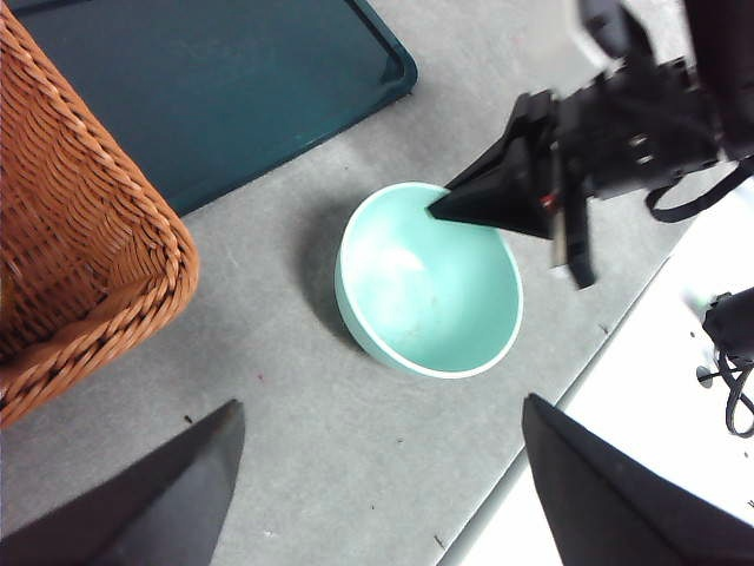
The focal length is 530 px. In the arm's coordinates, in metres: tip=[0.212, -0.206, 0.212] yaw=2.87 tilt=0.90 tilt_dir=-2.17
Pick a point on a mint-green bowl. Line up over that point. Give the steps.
Mint-green bowl: at (428, 288)
Where the gripper would land: (255, 497)
Error right in the picture ≈ 0.101 m
Error up in the picture ≈ 0.135 m
Picture right, in the arm's axes = (cos(yaw), sin(yaw)) = (cos(2.87), sin(2.87)) = (-0.963, 0.268)
Picture up, in the arm's axes = (-sin(yaw), cos(yaw)) = (-0.268, -0.963)
Move = error right × picture right + error up × picture up = 0.101 × (-0.963, 0.268) + 0.135 × (-0.268, -0.963) = (-0.133, -0.103) m
Goal = tip + move = (0.212, -0.206) + (-0.133, -0.103) = (0.079, -0.309) m
Length of the move = √((-0.133)² + (-0.103)²) = 0.168 m
Lined up to begin with (within 0.02 m)? 0.168 ≥ 0.02, so no
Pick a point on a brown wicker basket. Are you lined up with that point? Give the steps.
Brown wicker basket: at (100, 262)
Where the gripper would land: (255, 497)
Error right in the picture ≈ -0.094 m
Error up in the picture ≈ 0.106 m
Picture right, in the arm's axes = (cos(yaw), sin(yaw)) = (cos(2.87), sin(2.87)) = (-0.963, 0.268)
Picture up, in the arm's axes = (-sin(yaw), cos(yaw)) = (-0.268, -0.963)
Move = error right × picture right + error up × picture up = -0.094 × (-0.963, 0.268) + 0.106 × (-0.268, -0.963) = (0.062, -0.127) m
Goal = tip + move = (0.212, -0.206) + (0.062, -0.127) = (0.274, -0.333) m
Length of the move = √(0.062² + (-0.127)²) = 0.141 m
Lined up (within 0.02 m)? 0.141 ≥ 0.02, so no
